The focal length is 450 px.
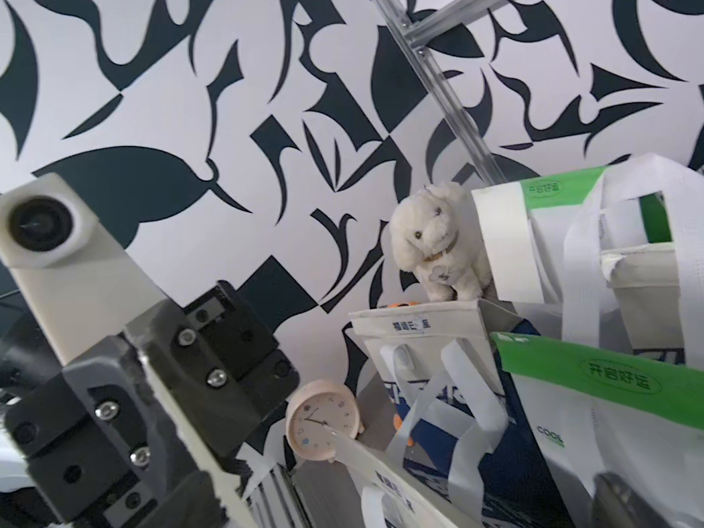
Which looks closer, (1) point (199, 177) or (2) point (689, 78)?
(2) point (689, 78)

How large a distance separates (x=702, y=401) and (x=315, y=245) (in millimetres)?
731

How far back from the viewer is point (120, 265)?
22.6 centimetres

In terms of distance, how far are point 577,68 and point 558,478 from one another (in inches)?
21.85

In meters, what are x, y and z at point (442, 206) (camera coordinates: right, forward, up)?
(0.161, 0.773, 0.095)

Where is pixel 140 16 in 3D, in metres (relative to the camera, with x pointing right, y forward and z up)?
(-0.324, 0.736, 0.363)

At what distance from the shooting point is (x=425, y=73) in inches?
35.78

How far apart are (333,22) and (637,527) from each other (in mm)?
907

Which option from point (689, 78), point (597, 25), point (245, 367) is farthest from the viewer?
point (597, 25)

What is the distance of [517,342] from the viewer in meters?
0.32

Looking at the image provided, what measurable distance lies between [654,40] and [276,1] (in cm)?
61.7

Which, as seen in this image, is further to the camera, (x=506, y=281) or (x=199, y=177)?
(x=199, y=177)

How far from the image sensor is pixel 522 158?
89.7 centimetres

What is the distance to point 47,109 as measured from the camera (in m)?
0.71

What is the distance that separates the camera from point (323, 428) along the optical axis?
0.80m

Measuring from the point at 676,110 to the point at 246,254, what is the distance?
720mm

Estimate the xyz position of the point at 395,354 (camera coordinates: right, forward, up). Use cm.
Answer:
(5.0, 49.7, -9.1)

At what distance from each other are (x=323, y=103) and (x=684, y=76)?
595mm

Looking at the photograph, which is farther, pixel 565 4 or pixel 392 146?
pixel 392 146

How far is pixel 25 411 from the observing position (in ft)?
0.66

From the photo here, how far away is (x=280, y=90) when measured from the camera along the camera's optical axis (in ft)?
2.72

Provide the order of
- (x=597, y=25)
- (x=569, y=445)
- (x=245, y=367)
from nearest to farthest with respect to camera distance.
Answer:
(x=245, y=367), (x=569, y=445), (x=597, y=25)

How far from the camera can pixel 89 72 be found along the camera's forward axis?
72.5cm
